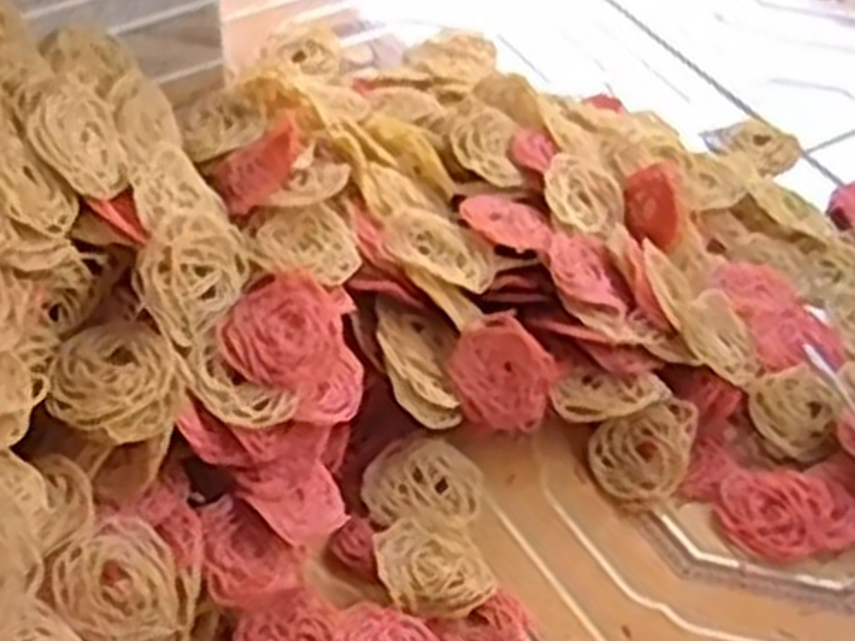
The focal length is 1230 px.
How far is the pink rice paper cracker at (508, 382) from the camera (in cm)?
68.3
